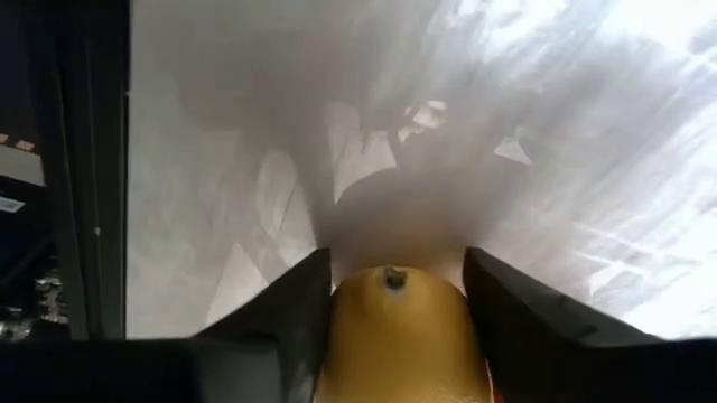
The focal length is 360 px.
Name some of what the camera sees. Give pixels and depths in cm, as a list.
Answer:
- yellow lemon (392, 319): 8.1 cm

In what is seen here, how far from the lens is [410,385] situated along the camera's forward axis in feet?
0.240

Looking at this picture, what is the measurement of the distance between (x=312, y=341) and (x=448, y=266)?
0.053 meters

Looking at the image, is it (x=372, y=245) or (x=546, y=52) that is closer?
(x=546, y=52)

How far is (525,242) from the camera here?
0.110 m

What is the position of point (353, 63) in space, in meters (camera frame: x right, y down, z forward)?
(-0.002, -0.029, 0.075)

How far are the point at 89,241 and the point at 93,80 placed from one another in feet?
0.182

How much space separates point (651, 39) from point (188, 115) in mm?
98

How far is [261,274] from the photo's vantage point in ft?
0.393

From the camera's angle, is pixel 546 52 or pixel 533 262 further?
pixel 533 262

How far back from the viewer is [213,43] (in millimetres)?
72

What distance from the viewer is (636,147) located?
88mm

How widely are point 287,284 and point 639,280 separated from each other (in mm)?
118

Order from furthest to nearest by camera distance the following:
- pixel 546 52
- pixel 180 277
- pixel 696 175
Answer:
pixel 180 277
pixel 696 175
pixel 546 52

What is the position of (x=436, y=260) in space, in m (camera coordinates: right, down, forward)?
(0.023, 0.017, 0.113)

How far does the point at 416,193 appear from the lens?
97 mm

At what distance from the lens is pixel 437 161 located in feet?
0.299

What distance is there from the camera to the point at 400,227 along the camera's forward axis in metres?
0.104
